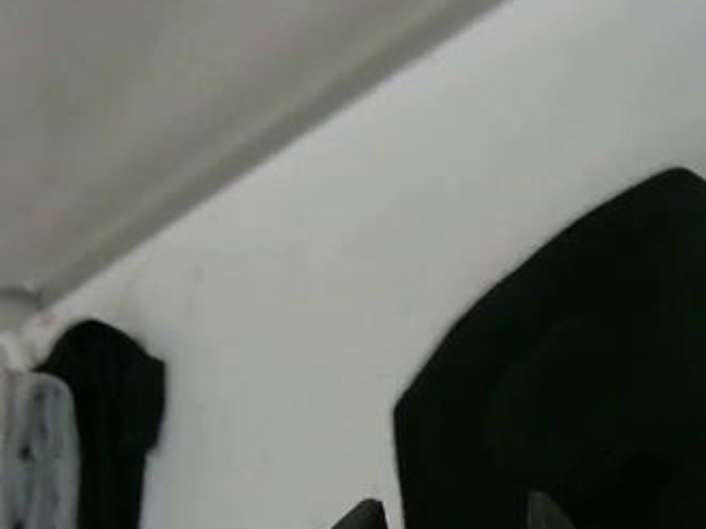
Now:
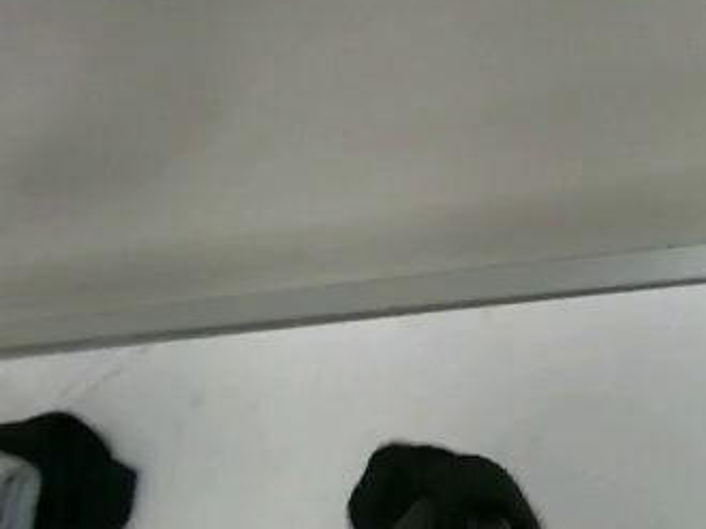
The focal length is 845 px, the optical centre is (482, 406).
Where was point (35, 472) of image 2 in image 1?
[63, 385]
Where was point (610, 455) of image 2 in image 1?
[581, 164]
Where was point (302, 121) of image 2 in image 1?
out of view
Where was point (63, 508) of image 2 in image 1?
[101, 415]
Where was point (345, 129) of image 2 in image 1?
out of view
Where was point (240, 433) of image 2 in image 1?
[235, 291]
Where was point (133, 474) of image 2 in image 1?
[162, 364]
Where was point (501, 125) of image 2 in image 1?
out of view
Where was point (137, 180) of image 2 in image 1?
[14, 28]
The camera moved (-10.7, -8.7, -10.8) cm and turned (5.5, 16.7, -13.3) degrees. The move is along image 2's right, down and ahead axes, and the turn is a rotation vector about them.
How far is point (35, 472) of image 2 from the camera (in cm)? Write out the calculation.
Same point in image 1: (63, 385)
Lens distortion: small
Corrected for the turn = (63, 385) rotated by (-5.5, -16.7, 13.3) degrees = (-292, 321)
Parallax in x = -292 - 35 = -327 px
Pixels from centre = -292 - 482 = -774 px
Depth = (focal length · move right - pixels from centre · move ahead) / parallax = (845 · (-10.7) - (-774) · (-10.8)) / (-327) = (-9041.5 - 8359.2) / (-327) = -17400.7 / (-327) = 53.2 cm
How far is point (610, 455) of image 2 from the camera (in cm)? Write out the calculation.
Same point in image 1: (581, 164)
Lens distortion: small
Corrected for the turn = (581, 164) rotated by (-5.5, -16.7, 13.3) degrees = (378, 250)
Parallax in x = 378 - 610 = -232 px
Pixels from centre = 378 - 482 = -104 px
Depth = (focal length · move right - pixels from centre · move ahead) / parallax = (845 · (-10.7) - (-104) · (-10.8)) / (-232) = (-9041.5 - 1123.2) / (-232) = -10164.7 / (-232) = 43.8 cm
